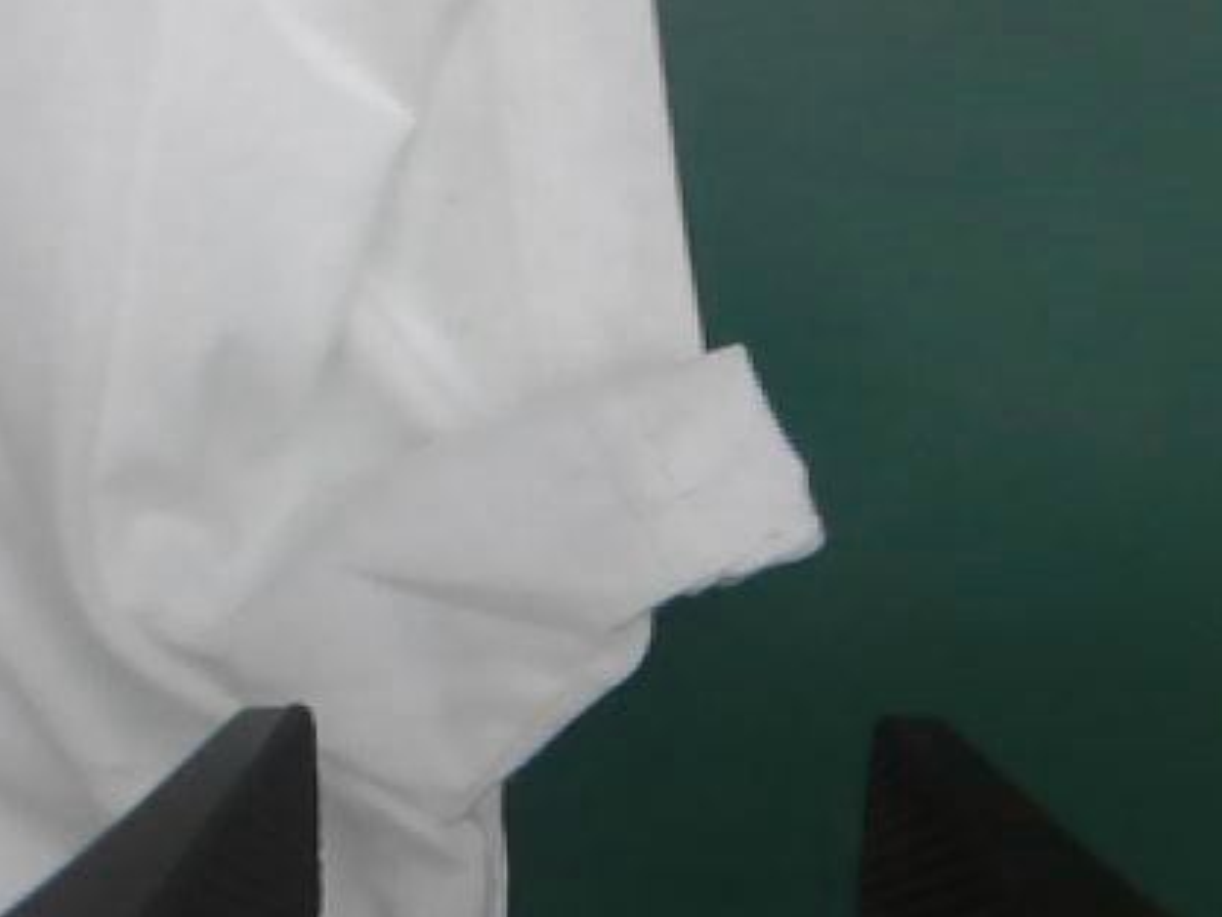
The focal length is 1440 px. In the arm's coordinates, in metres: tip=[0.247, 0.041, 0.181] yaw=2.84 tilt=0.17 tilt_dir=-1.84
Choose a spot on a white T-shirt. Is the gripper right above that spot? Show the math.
White T-shirt: pixel (174, 314)
Where the gripper would land: (590, 611)
Error right in the image ≈ -0.054 m
Error up in the image ≈ 0.033 m
Image right, in the arm's axes = (cos(yaw), sin(yaw)) = (cos(2.84), sin(2.84)) = (-0.955, 0.297)
Image up, in the arm's axes = (-sin(yaw), cos(yaw)) = (-0.297, -0.955)
Move = error right × image right + error up × image up = -0.054 × (-0.955, 0.297) + 0.033 × (-0.297, -0.955) = (0.042, -0.048) m
Goal = tip + move = (0.247, 0.041) + (0.042, -0.048) = (0.289, -0.007) m
Distance to move = √(0.042² + (-0.048)²) = 0.064 m
Lined up (within 0.02 m)? 0.064 ≥ 0.02, so no
